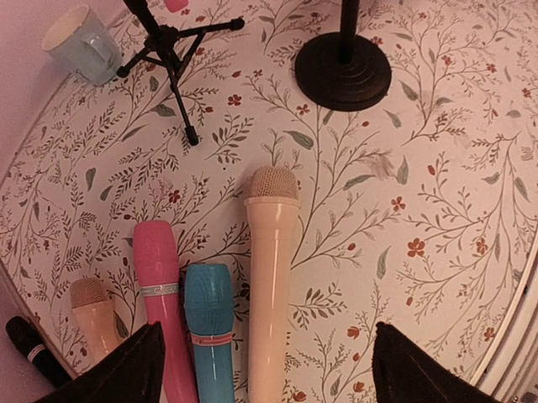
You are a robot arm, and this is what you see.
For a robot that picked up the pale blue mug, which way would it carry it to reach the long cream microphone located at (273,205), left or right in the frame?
right
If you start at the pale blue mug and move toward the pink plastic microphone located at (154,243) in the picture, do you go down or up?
down
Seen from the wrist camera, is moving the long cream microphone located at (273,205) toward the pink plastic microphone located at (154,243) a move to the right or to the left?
left
